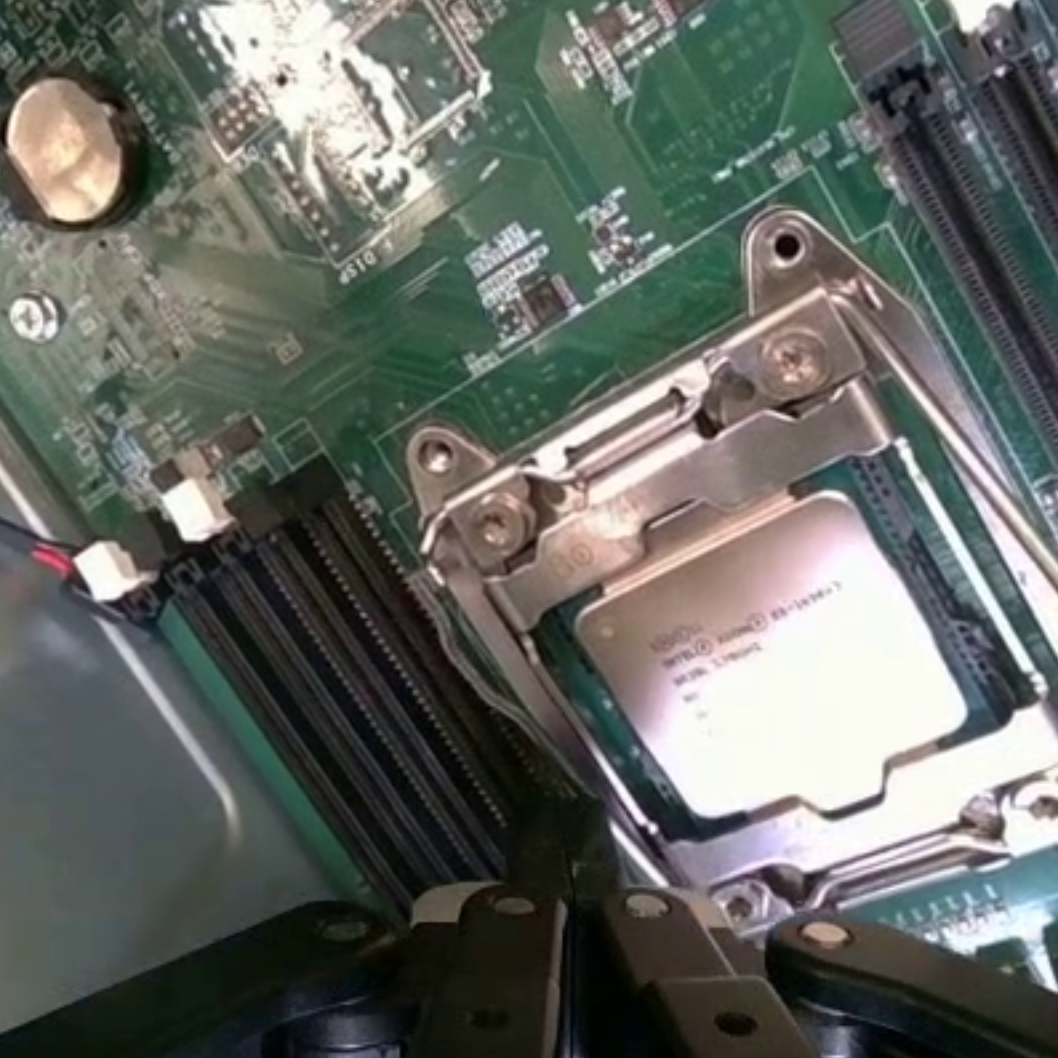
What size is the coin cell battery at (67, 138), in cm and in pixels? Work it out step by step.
True size ≈ 2.2 cm
Endpoints: (38, 79), (108, 220)
Apparent size = sqrt((108 - 38)^2 + (220 - 79)^2) = 157 px
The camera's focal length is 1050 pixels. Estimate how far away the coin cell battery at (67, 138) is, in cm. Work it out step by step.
Depth = focal length * true size / apparent size = 1050 * 2.2 / 157 = 14.7 cm
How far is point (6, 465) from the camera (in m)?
0.176
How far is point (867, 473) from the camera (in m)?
0.135
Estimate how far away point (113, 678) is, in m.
0.176
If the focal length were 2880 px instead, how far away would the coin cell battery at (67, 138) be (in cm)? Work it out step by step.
Depth = focal length * true size / apparent size = 2880 * 2.2 / 157 = 40.4 cm
